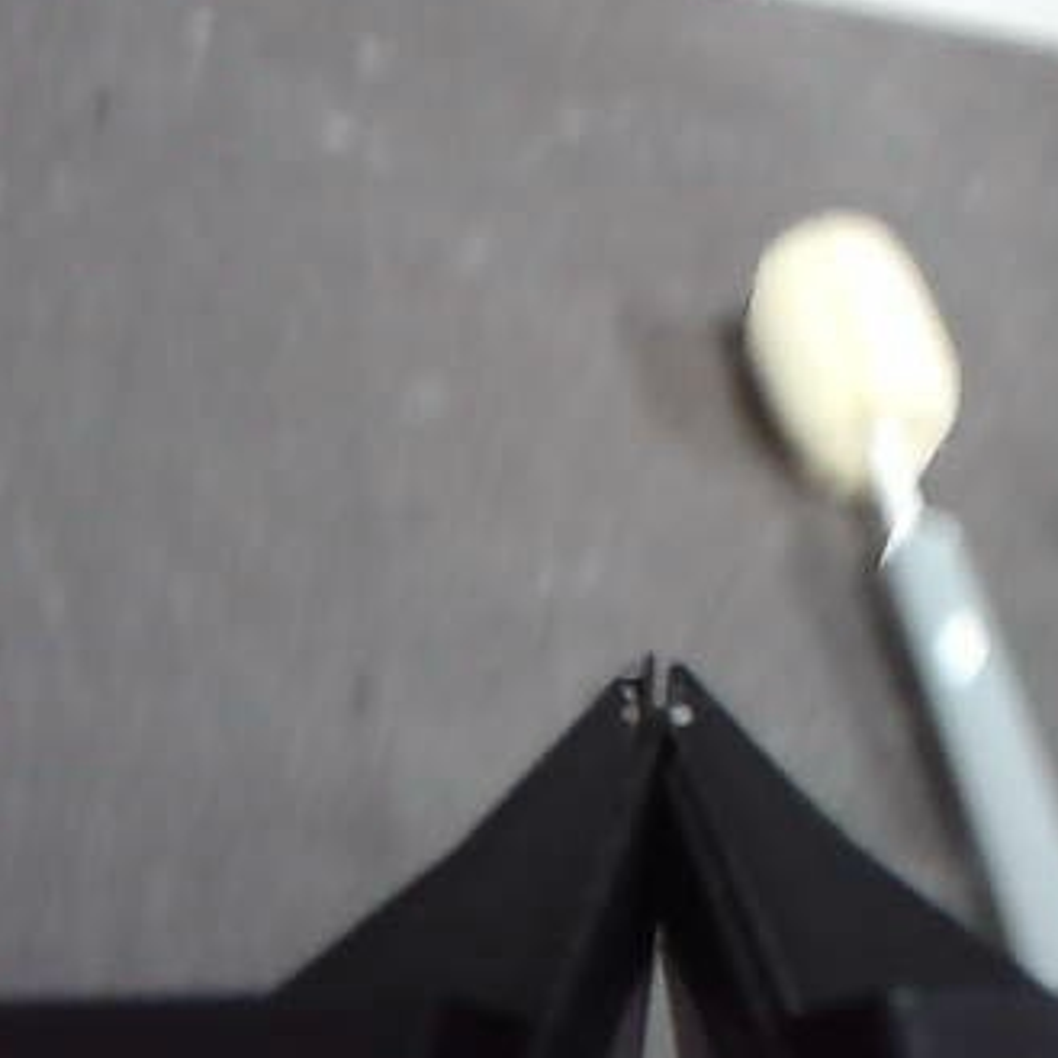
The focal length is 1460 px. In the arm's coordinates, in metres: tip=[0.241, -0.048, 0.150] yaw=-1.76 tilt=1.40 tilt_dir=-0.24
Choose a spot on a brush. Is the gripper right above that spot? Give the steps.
Brush: pixel (921, 580)
Going straight down, the gripper lands: below the image
Error right in the image ≈ 0.100 m
Error up in the image ≈ 0.193 m
Image right, in the arm's axes = (cos(yaw), sin(yaw)) = (cos(-1.76), sin(-1.76)) = (-0.188, -0.982)
Image up, in the arm's axes = (-sin(yaw), cos(yaw)) = (0.982, -0.188)
Move = error right × image right + error up × image up = 0.100 × (-0.188, -0.982) + 0.193 × (0.982, -0.188) = (0.171, -0.134) m
Target = tip + move = (0.241, -0.048) + (0.171, -0.134) = (0.412, -0.182) m
Length of the move = √(0.171² + (-0.134)²) = 0.217 m
Lined up (within 0.02 m)? 0.217 ≥ 0.02, so no
